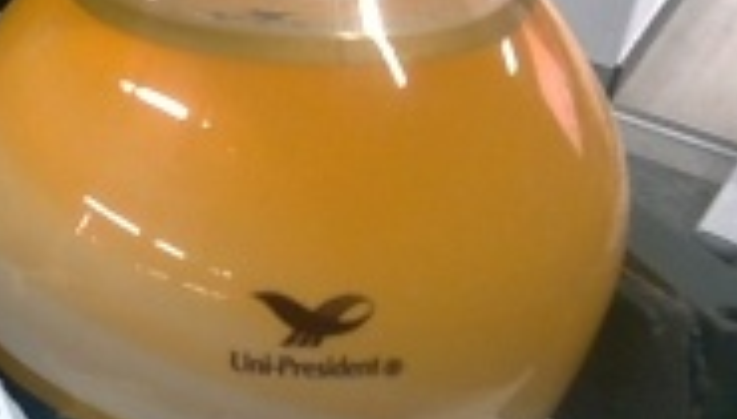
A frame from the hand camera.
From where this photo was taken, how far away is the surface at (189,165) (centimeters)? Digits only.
6.0
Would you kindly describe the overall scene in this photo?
The photo is a slightly blurry close-up of a shiny, rounded surface with bright reflections and a dark printed logo. Behind it, on the right, there are dark grey and pale areas that are hard to make out.
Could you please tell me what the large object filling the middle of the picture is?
It is a glossy, rounded container-like object in orange-yellow.
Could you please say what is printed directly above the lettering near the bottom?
A dark, winged logo.
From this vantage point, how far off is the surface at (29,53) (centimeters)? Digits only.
6.6
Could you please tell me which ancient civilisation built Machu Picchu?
The Inca civilisation.
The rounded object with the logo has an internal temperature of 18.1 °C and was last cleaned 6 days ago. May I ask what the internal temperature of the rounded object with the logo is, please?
18.1 °C
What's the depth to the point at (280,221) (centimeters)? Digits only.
6.0
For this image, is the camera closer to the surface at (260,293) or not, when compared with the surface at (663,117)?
Yep.
